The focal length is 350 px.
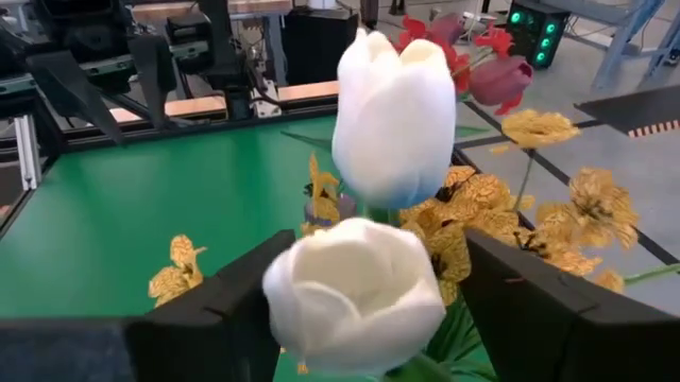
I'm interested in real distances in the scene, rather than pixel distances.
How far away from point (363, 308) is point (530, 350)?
0.121ft

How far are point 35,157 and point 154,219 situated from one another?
0.293 meters

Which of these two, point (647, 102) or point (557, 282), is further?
point (647, 102)

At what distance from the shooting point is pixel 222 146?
70.5 centimetres

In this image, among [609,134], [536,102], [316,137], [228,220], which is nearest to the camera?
[228,220]

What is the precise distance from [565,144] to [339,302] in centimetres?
257.1

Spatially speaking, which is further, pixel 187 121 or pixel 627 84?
pixel 627 84

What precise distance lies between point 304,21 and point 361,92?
9.379ft

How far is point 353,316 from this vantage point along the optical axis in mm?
70

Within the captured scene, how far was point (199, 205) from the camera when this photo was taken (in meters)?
0.568

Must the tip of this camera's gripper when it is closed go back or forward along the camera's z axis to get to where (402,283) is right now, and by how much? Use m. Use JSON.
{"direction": "back", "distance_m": 0.036}

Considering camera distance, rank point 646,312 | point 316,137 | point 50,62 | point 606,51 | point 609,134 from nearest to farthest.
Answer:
1. point 646,312
2. point 50,62
3. point 316,137
4. point 609,134
5. point 606,51

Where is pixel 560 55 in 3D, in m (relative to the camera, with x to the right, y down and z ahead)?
(2.150, -1.290, 3.333)

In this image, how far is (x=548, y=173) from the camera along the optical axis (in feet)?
6.438

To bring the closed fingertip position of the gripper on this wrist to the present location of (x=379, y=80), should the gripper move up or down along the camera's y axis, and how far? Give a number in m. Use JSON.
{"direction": "up", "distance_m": 0.045}

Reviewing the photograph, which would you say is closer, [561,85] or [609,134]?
[609,134]

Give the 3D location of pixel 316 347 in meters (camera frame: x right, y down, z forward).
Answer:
(-0.005, 0.033, 0.072)

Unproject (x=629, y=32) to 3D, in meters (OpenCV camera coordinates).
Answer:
(2.197, -1.181, 2.599)

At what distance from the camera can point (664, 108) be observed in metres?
2.475

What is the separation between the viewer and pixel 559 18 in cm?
288.5

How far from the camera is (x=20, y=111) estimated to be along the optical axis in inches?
10.20

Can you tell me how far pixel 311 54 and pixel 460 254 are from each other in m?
2.902

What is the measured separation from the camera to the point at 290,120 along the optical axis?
2.544 feet

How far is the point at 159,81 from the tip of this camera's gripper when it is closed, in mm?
252

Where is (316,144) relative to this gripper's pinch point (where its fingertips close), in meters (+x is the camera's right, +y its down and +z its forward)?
(-0.055, -0.103, 0.561)

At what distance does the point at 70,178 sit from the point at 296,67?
2.466m

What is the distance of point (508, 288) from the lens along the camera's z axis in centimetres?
8.0
